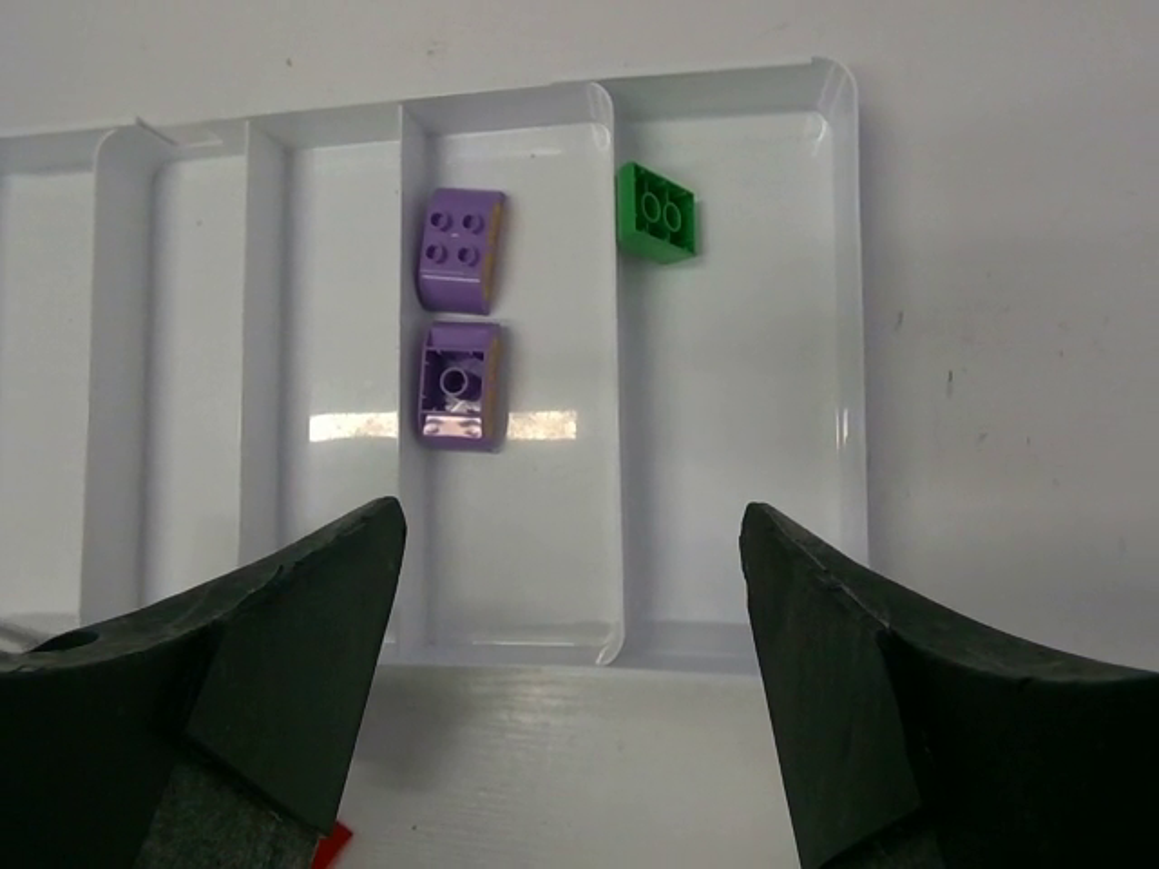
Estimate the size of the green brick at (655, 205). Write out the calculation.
Actual span: about 3.9 cm
Edges: (654, 173), (658, 262)
Span in the image = sqrt((658 - 654)^2 + (262 - 173)^2) = 89 px
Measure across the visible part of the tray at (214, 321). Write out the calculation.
Actual span: about 27.0 cm
Edges: (432, 98), (432, 661)
Span in the image = 661 - 98 = 563 px
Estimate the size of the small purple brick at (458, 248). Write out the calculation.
Actual span: about 6.0 cm
Edges: (450, 312), (466, 190)
Span in the image = sqrt((466 - 450)^2 + (312 - 190)^2) = 123 px
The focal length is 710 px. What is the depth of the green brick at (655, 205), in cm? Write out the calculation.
Distance from the camera = focal length * actual span / span in the image = 710 * 3.9 / 89 = 31.1 cm
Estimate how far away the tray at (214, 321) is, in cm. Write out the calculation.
Distance from the camera = focal length * actual span / span in the image = 710 * 27.0 / 563 = 34.0 cm
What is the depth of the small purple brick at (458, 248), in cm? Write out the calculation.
Distance from the camera = focal length * actual span / span in the image = 710 * 6.0 / 123 = 34.6 cm
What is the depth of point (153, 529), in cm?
37.3
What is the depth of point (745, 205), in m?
0.34
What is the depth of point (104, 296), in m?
0.36
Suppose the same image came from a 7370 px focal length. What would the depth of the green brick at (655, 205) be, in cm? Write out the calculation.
Distance from the camera = focal length * actual span / span in the image = 7370 * 3.9 / 89 = 323.0 cm
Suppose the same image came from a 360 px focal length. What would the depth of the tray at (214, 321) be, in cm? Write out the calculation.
Distance from the camera = focal length * actual span / span in the image = 360 * 27.0 / 563 = 17.3 cm
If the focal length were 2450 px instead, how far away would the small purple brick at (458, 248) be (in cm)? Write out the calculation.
Distance from the camera = focal length * actual span / span in the image = 2450 * 6.0 / 123 = 119.5 cm
